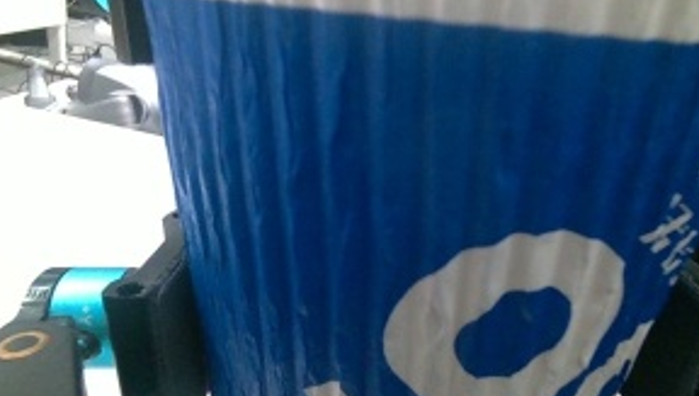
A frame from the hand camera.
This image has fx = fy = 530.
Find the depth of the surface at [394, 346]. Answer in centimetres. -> About 5.6 centimetres
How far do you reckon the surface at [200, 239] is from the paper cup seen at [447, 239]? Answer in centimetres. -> About 3.1 centimetres
